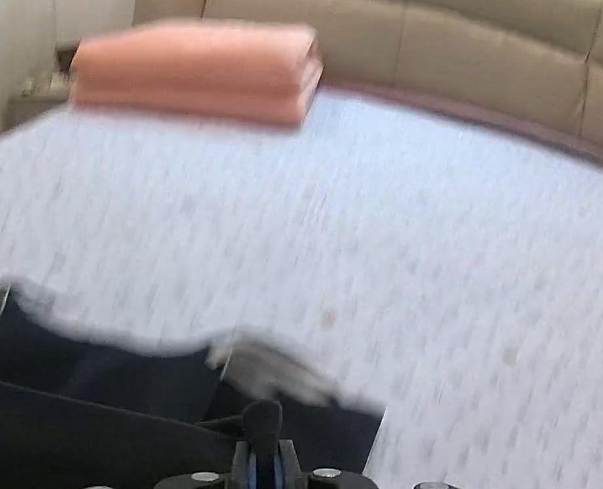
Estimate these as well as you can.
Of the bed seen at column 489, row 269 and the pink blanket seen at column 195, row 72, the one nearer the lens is the bed.
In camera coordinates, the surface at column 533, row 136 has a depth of 1457 millimeters.
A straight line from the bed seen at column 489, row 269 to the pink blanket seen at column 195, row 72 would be 786 millimeters long.
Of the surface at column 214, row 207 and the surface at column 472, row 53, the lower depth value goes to the surface at column 214, row 207.
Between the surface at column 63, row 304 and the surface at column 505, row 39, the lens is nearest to the surface at column 63, row 304.
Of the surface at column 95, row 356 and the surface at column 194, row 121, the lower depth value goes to the surface at column 95, row 356.
